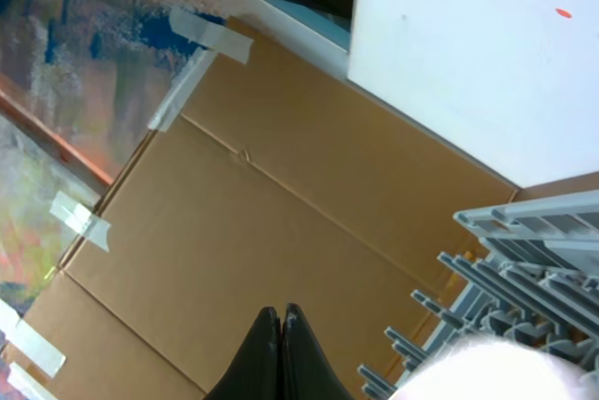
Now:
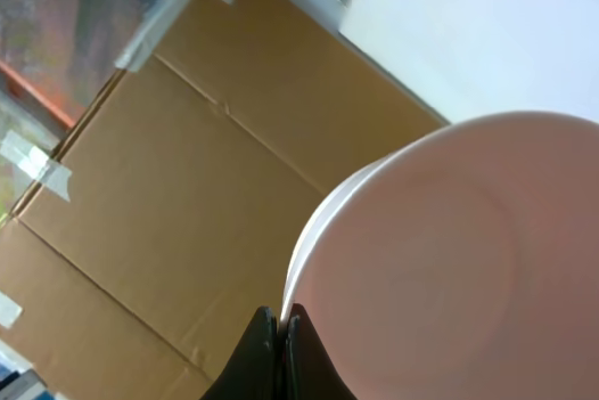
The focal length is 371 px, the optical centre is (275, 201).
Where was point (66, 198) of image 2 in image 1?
[106, 249]
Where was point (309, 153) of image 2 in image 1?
[328, 192]
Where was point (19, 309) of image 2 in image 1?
[64, 358]
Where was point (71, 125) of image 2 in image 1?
[110, 183]
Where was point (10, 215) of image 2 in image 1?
[57, 268]
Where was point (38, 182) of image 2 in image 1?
[81, 236]
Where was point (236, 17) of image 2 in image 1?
[252, 75]
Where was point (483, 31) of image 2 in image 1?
[472, 61]
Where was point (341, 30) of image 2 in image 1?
[349, 76]
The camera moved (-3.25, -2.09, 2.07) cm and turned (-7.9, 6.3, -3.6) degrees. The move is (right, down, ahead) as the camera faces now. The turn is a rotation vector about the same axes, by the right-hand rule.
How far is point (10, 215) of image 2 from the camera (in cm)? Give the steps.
Match in image 1: (57, 268)
Lens distortion: small
Without the rotation = (57, 268) rotated by (7.9, -6.3, 3.6) degrees = (-1, 203)
Shift in y = 203 - 215 = -12 px
Pixels from centre = 203 - 201 = 2 px
Depth = (focal length * move down - pixels from centre * move ahead) / shift = (371 * (-2.09) - 2 * 2.07) / (-12) = (-775.39 - 4.14) / (-12) = -779.53 / (-12) = 65.0 cm
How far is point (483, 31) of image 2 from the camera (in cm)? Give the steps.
Match in image 1: (472, 61)
Lens distortion: small
Without the rotation = (472, 61) rotated by (7.9, -6.3, 3.6) degrees = (442, 20)
Shift in x = 442 - 483 = -41 px
Pixels from centre = 442 - 275 = 167 px
Depth = (focal length * move right - pixels from centre * move ahead) / shift = (371 * (-3.25) - 167 * 2.07) / (-41) = (-1205.75 - 345.69) / (-41) = -1551.44 / (-41) = 37.8 cm
